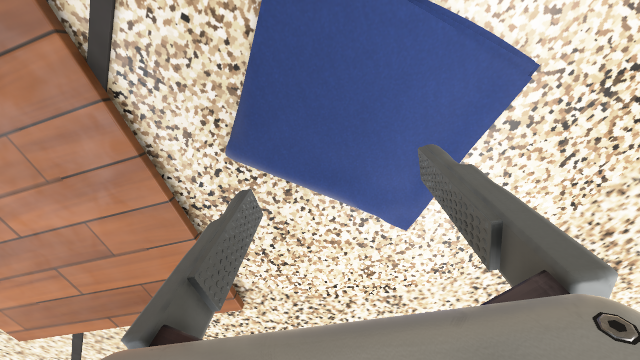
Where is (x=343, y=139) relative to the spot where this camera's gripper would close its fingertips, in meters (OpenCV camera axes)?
(0.012, -0.038, 0.057)

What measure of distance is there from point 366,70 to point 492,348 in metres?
0.180

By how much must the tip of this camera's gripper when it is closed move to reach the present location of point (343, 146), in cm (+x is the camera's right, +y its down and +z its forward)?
(1.2, -3.3, 6.0)

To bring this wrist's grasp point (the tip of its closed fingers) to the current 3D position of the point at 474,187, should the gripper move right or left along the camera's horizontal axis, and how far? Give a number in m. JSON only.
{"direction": "right", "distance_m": 0.049}

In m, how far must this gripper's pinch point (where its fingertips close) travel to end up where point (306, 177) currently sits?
0.075

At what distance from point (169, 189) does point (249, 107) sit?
0.125 m

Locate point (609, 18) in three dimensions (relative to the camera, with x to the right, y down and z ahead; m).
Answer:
(0.199, -0.111, 0.158)

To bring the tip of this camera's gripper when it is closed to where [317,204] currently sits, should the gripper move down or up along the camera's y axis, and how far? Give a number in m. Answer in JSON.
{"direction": "down", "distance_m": 0.023}

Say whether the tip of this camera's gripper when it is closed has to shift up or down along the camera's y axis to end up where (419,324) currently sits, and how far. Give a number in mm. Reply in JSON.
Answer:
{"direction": "down", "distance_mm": 22}

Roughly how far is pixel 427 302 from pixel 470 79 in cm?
27.2

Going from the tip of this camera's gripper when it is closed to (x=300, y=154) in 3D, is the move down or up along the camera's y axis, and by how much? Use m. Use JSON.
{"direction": "up", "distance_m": 0.026}

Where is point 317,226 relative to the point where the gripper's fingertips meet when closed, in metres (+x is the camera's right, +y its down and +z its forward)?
(-0.011, 0.049, 0.109)

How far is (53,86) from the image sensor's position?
0.185m

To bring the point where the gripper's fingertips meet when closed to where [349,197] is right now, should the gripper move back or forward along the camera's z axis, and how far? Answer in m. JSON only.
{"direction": "forward", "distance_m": 0.078}

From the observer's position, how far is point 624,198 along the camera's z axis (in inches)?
8.70

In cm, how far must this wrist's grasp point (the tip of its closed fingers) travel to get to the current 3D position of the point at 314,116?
7.6

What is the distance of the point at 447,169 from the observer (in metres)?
0.103

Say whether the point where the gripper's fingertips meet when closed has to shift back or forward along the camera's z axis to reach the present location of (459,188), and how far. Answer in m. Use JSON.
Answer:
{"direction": "back", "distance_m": 0.057}

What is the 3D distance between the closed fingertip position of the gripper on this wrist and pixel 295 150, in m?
0.077

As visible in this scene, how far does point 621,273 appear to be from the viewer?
0.869ft
